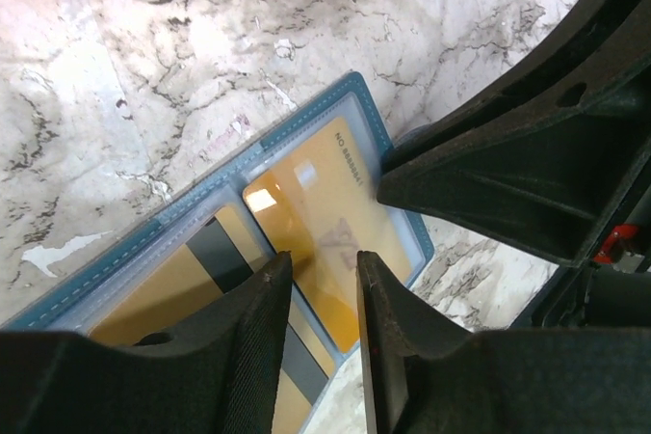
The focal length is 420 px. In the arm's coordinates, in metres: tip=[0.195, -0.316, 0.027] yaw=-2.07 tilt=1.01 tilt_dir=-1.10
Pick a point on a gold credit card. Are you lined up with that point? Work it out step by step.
Gold credit card: pixel (326, 203)
Where the gripper would land if lowered vertically: (292, 251)
Gap right in the image ≈ 0.016 m
Gap up in the image ≈ 0.018 m
Image right, in the arm's axes = (cos(yaw), sin(yaw)) = (cos(-2.07), sin(-2.07)) = (-0.479, -0.878)
Image up, in the arm's axes = (-sin(yaw), cos(yaw)) = (0.878, -0.479)
Move = gap right × image right + gap up × image up = 0.016 × (-0.479, -0.878) + 0.018 × (0.878, -0.479) = (0.008, -0.023) m
Target = tip + move = (0.195, -0.316) + (0.008, -0.023) = (0.203, -0.339) m
Length of the move = √(0.008² + (-0.023)²) = 0.024 m
Lined up (within 0.02 m)? 0.024 ≥ 0.02, so no
